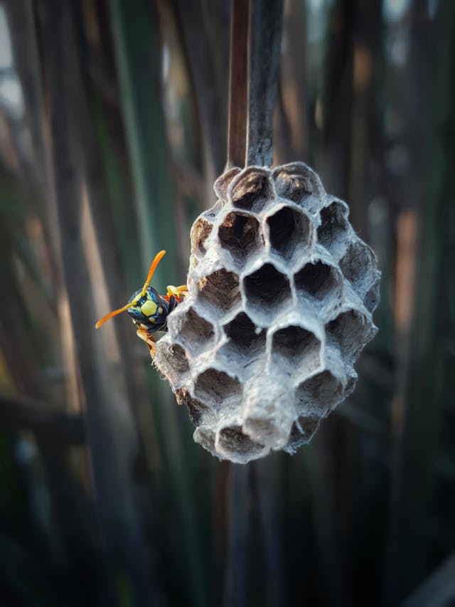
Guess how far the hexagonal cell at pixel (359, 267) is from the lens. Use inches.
Depth: 3.2in.
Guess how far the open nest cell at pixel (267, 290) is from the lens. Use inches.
Depth: 3.1in.
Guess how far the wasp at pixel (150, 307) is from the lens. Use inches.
Depth: 3.6in.
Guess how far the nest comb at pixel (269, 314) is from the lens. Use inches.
Depth: 3.0in.
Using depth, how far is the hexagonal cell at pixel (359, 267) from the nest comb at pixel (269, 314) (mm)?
Best guess: 12mm.
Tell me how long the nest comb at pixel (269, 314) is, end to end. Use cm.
I'd say 3.0cm.
